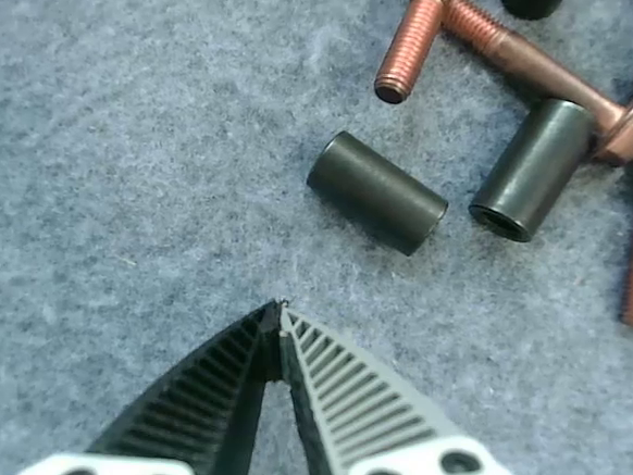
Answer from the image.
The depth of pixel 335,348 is 10.7 cm.
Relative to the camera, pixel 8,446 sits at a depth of 13.3 cm.
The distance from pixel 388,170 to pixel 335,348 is 4.6 cm.
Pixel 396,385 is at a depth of 9.6 cm.
